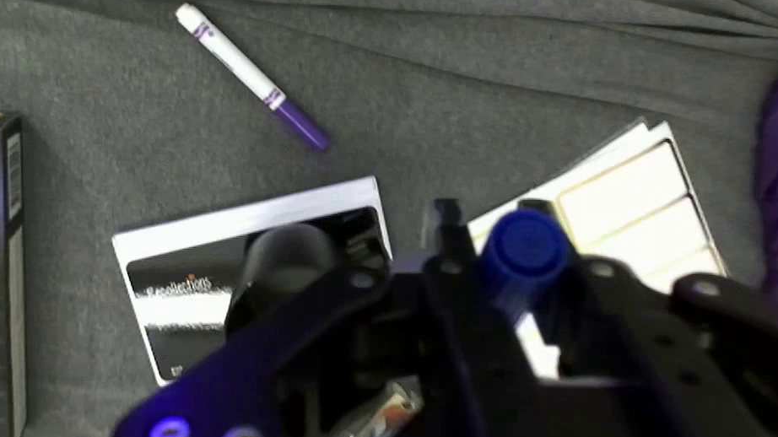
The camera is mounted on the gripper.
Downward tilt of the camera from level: 73 degrees
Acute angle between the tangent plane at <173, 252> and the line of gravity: 81 degrees
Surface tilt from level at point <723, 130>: 0 degrees
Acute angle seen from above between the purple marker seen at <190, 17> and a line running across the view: 47 degrees
